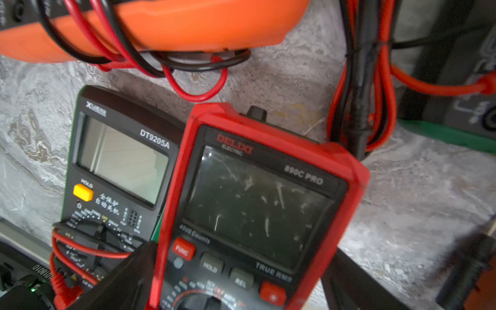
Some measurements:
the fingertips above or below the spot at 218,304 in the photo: above
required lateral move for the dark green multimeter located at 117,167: left
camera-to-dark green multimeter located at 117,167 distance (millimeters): 112
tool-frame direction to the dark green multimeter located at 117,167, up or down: up
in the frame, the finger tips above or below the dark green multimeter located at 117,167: below
